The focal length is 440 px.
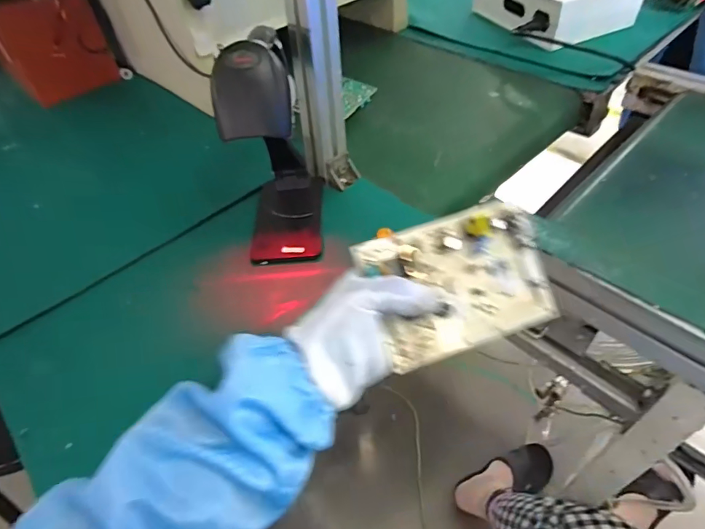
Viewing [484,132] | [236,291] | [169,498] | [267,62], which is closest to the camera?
[169,498]

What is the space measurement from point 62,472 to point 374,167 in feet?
1.538

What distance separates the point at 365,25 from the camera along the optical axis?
922mm

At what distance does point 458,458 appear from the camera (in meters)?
1.052

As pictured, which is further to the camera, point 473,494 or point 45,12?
point 473,494

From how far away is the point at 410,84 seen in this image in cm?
73.3

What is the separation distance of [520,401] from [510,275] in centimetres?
86.6

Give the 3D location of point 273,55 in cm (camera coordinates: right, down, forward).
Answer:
(-6.9, -18.3, 38.2)

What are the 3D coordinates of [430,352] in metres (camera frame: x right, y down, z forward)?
(0.059, 0.067, 0.334)

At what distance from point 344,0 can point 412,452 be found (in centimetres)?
101.0

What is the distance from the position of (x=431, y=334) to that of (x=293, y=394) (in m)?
0.118

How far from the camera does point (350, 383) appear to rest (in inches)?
12.36

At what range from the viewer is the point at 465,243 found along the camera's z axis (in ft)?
1.134

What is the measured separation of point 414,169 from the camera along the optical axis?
593mm

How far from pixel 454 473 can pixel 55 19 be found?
3.994 feet

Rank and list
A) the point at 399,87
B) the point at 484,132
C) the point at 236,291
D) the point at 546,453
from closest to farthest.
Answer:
1. the point at 236,291
2. the point at 484,132
3. the point at 399,87
4. the point at 546,453

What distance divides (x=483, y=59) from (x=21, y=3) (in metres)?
0.782

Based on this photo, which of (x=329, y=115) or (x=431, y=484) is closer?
(x=329, y=115)

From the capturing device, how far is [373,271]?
324 mm

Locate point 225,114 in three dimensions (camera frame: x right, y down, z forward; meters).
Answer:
(-0.114, -0.135, 0.394)

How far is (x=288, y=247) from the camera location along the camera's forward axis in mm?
494

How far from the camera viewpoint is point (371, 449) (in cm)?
114.6

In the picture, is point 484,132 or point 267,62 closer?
point 267,62
